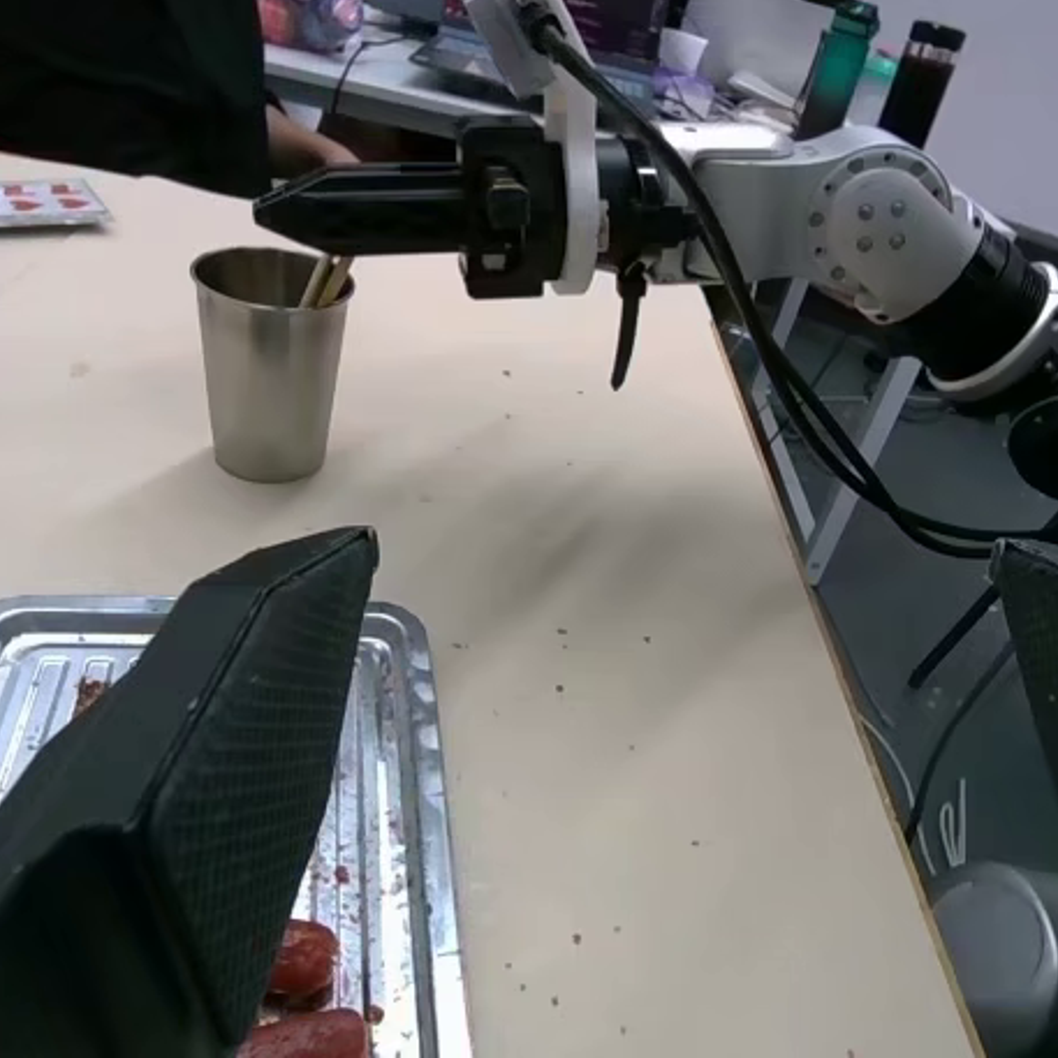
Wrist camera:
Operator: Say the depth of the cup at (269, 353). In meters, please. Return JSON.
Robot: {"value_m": 0.354}
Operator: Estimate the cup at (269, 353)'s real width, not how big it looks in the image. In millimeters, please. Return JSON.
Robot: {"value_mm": 51}
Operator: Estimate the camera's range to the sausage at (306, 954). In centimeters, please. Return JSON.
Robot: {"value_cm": 21.1}
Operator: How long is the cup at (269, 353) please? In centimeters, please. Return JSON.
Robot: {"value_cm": 10.2}
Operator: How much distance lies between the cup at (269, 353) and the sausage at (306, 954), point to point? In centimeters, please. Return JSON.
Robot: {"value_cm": 22.7}
